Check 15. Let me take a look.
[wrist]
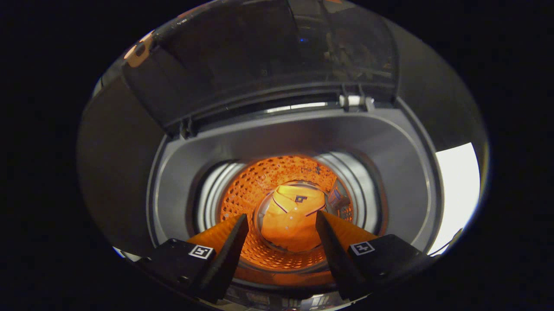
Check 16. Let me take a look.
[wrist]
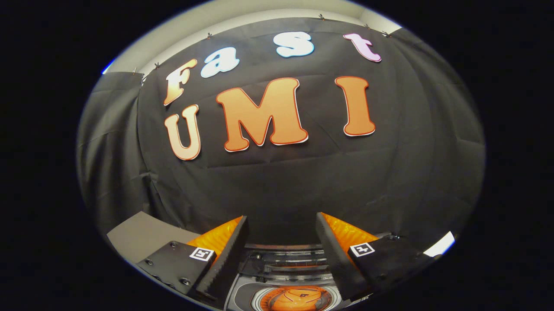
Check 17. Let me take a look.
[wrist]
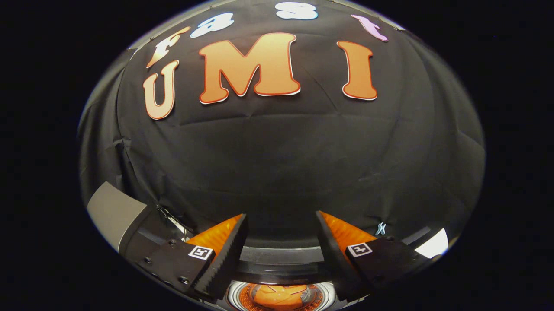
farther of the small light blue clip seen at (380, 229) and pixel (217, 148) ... small light blue clip seen at (380, 229)
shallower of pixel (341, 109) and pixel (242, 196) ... pixel (341, 109)
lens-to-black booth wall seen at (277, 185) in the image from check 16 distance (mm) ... 609
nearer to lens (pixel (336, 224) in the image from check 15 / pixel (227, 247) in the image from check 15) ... pixel (227, 247) in the image from check 15
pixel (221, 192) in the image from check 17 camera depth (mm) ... 596
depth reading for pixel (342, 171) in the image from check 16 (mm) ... 570
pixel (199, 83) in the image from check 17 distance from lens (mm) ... 388
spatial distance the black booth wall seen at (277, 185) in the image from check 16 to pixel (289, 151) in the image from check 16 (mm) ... 187
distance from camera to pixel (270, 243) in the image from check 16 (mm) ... 692
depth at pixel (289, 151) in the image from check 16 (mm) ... 574
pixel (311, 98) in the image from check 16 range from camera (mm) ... 526
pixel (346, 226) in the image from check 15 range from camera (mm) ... 102
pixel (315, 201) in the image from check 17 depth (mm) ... 602
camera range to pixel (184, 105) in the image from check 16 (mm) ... 574
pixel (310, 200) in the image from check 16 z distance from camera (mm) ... 607
